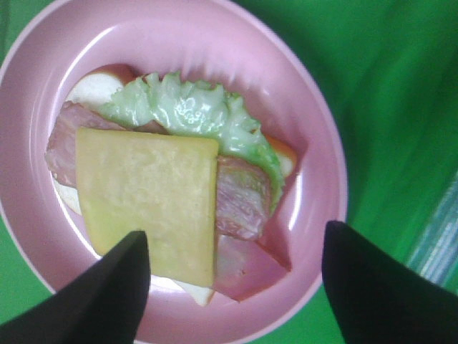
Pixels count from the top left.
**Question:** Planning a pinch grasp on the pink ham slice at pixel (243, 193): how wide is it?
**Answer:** It's about 1.1 in across.

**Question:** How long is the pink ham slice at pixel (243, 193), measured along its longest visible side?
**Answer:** 1.7 in.

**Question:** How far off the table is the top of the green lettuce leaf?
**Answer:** It reaches 1.1 in.

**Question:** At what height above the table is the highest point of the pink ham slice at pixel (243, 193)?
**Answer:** It reaches 1.2 in.

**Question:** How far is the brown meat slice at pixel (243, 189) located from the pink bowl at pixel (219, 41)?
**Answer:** ~3.1 in

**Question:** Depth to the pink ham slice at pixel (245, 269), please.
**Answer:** Looks like 8.0 in.

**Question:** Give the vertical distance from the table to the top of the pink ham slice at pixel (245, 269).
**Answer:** Its top is 1.1 in up.

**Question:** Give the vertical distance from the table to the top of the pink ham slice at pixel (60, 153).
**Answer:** Its top is 1.2 in up.

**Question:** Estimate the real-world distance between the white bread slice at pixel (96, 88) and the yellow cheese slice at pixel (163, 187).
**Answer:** Just about 2.6 in.

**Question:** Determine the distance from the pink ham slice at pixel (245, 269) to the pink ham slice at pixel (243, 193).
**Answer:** Close to 1.9 in.

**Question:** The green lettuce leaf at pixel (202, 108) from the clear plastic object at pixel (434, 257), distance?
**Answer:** That's roughly 5.9 in.

